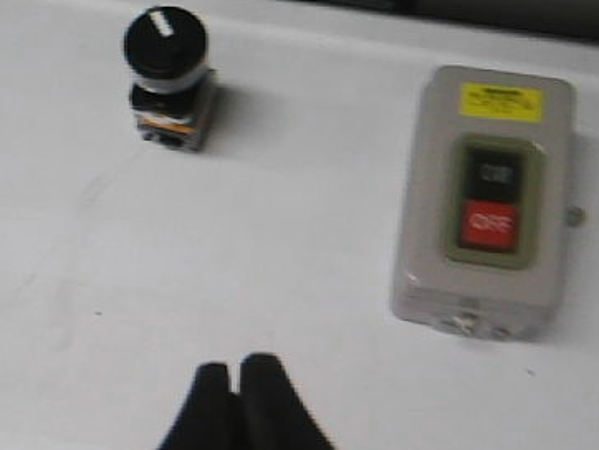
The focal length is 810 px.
How do pixel <431, 224> and pixel <388, 177> compare, which is closer to the camera? Answer: pixel <431, 224>
How far is pixel <28, 106> from me, looking through this camera, in inches? Number only. Answer: 15.0
Of pixel <20, 20> and pixel <348, 396>, which is a longer way from the camera? Answer: pixel <20, 20>
If I'm looking through this camera, how far away is pixel <214, 134>, in inches? Number only. Answer: 14.9
How far does the camera sit from pixel <363, 364>, in inches? Number only. Answer: 13.5
